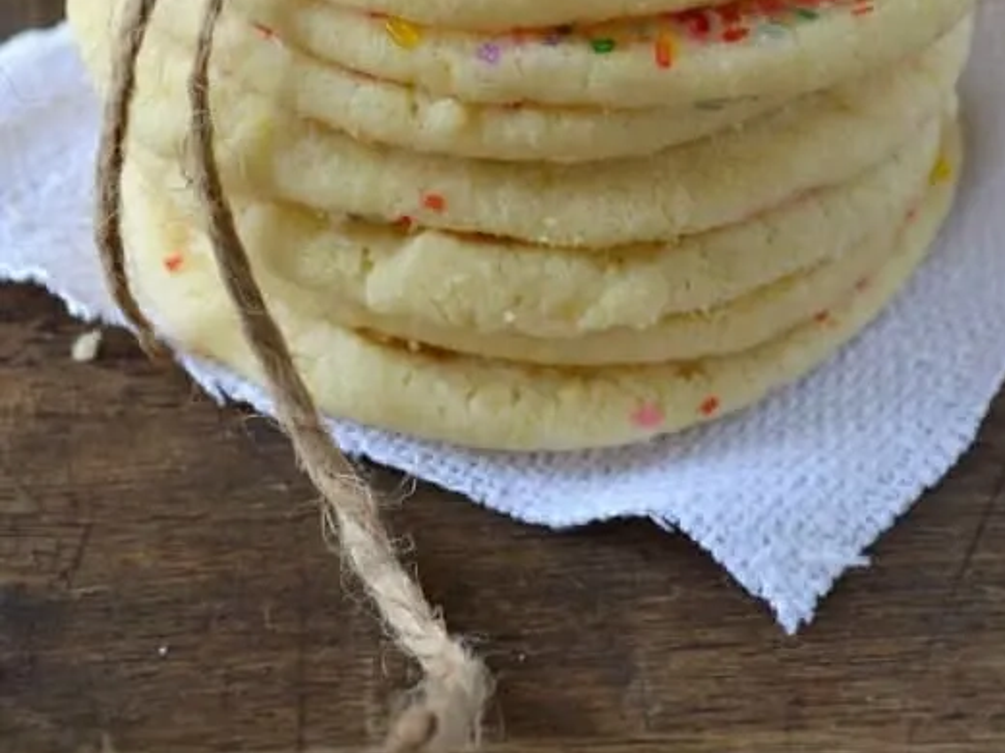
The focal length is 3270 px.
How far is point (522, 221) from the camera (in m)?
0.277
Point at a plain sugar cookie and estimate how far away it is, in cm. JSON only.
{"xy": [495, 383], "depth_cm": 29.0}
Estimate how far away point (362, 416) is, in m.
0.290
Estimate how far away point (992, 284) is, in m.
0.313
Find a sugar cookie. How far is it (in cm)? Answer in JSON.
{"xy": [669, 43], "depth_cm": 27.2}
